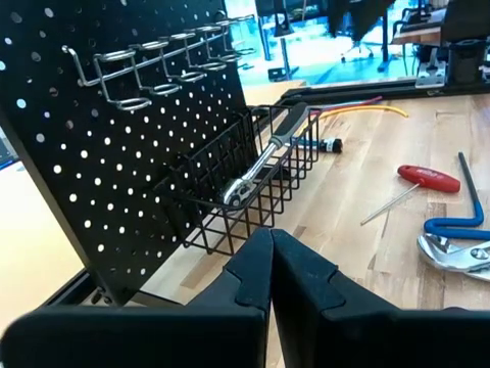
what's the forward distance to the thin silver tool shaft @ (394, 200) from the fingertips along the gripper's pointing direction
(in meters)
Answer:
0.297 m along the approach axis.
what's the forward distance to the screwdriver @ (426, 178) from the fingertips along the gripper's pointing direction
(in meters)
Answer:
0.309 m along the approach axis.
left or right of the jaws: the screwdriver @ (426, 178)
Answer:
Easy: right.
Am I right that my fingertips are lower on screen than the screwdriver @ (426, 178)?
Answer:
Yes.
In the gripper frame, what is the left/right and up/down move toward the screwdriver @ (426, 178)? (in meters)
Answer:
In the end effector's frame, pointing the fingers straight at the screwdriver @ (426, 178) calls for a shift of 0.230 m to the right and 0.077 m down.
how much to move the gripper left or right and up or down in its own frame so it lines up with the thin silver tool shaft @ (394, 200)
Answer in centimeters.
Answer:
Move 18.7 cm to the right and 10.4 cm down.
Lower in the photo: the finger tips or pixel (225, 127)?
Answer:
The finger tips are lower in the photo.
